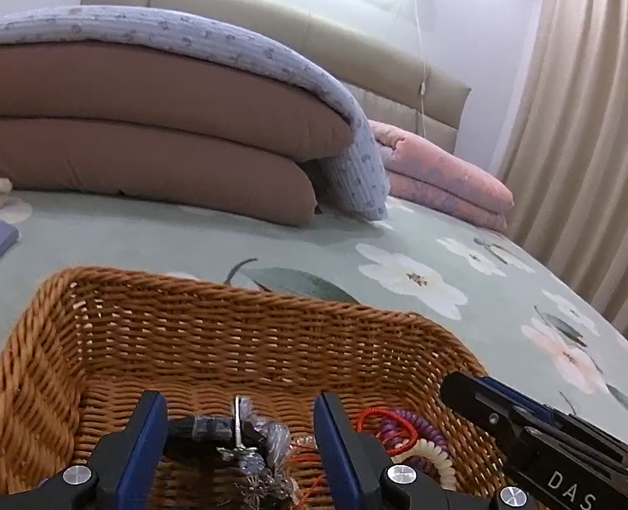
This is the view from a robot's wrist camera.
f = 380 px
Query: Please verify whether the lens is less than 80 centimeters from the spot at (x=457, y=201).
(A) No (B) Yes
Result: (A)
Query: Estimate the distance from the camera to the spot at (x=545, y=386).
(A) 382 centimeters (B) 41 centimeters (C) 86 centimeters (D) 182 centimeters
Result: (B)
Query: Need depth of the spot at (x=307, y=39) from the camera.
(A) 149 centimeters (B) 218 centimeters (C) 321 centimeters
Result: (A)
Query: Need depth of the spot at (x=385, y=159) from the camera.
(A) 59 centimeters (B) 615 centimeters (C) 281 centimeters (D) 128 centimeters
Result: (D)
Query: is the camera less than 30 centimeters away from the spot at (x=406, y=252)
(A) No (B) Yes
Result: (A)
